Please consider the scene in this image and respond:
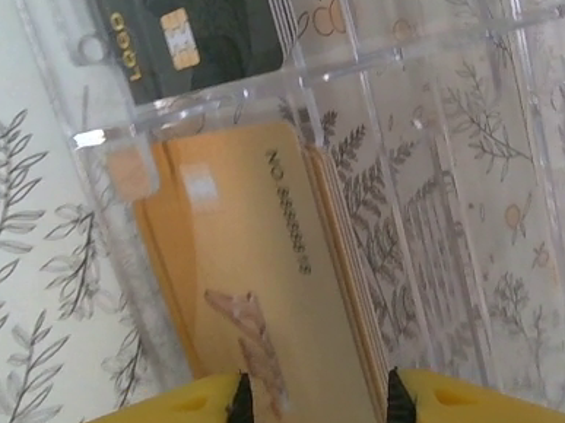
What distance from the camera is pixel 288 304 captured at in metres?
0.114

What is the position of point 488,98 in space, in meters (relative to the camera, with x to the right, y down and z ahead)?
(0.078, -0.043, 0.209)

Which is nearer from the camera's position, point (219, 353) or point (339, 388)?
point (339, 388)

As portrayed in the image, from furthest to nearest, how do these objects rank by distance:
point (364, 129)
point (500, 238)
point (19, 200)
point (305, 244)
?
point (500, 238)
point (364, 129)
point (19, 200)
point (305, 244)

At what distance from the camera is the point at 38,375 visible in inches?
5.23

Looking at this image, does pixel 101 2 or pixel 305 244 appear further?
pixel 101 2

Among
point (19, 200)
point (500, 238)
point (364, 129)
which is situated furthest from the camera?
point (500, 238)

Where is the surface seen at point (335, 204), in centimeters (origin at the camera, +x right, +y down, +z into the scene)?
(1.0, -0.1, 10.3)

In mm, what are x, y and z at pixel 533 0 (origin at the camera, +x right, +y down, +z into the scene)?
(101, -85, 219)

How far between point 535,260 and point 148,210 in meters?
0.169

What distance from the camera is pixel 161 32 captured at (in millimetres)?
115

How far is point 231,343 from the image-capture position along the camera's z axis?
0.131 m

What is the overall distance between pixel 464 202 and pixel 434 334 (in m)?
0.049

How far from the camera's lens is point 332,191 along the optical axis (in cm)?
10.3

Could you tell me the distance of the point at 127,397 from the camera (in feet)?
0.473

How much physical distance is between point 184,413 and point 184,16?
7.1 cm

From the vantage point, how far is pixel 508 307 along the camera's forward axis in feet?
0.737

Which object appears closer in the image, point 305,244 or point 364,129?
point 305,244

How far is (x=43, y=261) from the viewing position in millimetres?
131

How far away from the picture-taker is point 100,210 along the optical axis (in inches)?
5.38

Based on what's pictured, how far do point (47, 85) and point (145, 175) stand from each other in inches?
1.15

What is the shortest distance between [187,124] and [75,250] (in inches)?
1.57

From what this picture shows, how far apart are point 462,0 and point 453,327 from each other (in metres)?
0.119
